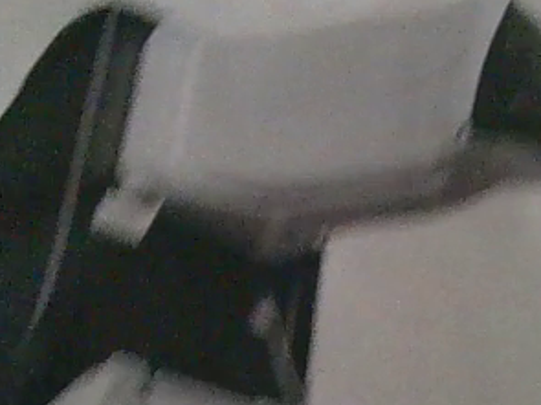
<question>Depth of the hanging shirt at [470, 389] from the viewer?
(A) 11.9 cm
(B) 1.4 cm
(C) 5.9 cm
(D) 2.9 cm</question>
<answer>(A) 11.9 cm</answer>
<question>Find the real distance, not the image one, between the surface at [422, 37] and the hanging shirt at [470, 389].
(A) 6.7 cm
(B) 9.7 cm</question>
<answer>(A) 6.7 cm</answer>
<question>what depth is the surface at [422, 37] at
(A) 14.0 cm
(B) 9.8 cm</question>
<answer>(A) 14.0 cm</answer>
<question>What is the distance between the surface at [345, 147] and the surface at [380, 317], measured point to point?
(A) 1.1 cm
(B) 3.1 cm
(C) 5.3 cm
(D) 1.8 cm</question>
<answer>(B) 3.1 cm</answer>
<question>camera to the surface at [345, 147] distance pls
(A) 21.3 cm
(B) 7.9 cm
(C) 35.0 cm
(D) 12.9 cm</question>
<answer>(D) 12.9 cm</answer>
<question>What is the direct line distance between the surface at [448, 363] and the surface at [358, 184]?
(A) 7.5 cm
(B) 3.5 cm</question>
<answer>(B) 3.5 cm</answer>
<question>What's the distance to the surface at [28, 169] from the camera position?
(A) 11.7 cm
(B) 5.7 cm</question>
<answer>(A) 11.7 cm</answer>
<question>The surface at [28, 169] and the surface at [281, 48]: distance?
(A) 4.8 cm
(B) 2.4 cm</question>
<answer>(A) 4.8 cm</answer>
